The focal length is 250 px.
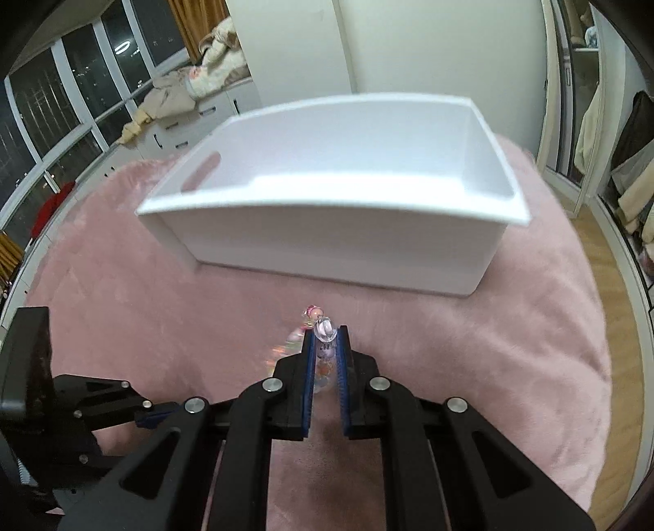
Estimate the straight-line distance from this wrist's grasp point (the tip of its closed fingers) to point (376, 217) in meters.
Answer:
0.073

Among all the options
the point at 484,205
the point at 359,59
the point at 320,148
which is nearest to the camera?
the point at 484,205

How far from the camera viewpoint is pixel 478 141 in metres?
0.166

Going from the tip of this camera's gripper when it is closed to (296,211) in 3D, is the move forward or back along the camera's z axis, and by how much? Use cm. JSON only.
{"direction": "forward", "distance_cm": 2.4}

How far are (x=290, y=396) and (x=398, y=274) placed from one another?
0.128 m

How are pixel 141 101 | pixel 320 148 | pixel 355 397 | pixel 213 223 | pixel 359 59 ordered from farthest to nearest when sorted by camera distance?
pixel 141 101, pixel 359 59, pixel 320 148, pixel 213 223, pixel 355 397

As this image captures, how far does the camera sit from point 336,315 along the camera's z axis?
0.632 feet

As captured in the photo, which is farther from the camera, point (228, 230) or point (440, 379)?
point (228, 230)

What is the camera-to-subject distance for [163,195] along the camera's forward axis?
0.211 metres

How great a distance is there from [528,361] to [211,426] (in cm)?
18.3

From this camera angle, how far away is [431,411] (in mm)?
69

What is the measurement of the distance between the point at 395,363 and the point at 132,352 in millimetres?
278

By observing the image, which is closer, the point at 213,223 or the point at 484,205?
the point at 484,205

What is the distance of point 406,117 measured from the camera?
216 mm

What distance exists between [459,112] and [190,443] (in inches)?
11.80

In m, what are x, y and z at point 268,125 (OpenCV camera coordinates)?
(-0.071, -0.182, 0.269)

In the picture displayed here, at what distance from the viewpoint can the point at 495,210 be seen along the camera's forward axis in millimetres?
97

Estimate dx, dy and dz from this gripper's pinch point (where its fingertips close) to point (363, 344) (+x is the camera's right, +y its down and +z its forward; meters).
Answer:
(0.026, 0.016, 0.045)

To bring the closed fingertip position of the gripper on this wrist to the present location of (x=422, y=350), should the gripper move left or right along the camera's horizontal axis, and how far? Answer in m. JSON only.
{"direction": "right", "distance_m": 0.065}

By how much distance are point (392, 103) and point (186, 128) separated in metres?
1.717

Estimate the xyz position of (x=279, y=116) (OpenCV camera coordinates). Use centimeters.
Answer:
(-5.5, -18.6, 25.5)

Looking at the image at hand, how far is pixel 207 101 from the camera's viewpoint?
1.148 metres

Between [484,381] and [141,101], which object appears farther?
[141,101]

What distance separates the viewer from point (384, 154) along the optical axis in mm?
262

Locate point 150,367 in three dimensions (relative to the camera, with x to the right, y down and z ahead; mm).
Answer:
(-183, 100, 202)

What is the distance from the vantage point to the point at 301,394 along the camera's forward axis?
0.249 feet

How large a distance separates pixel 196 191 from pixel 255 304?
15.7cm
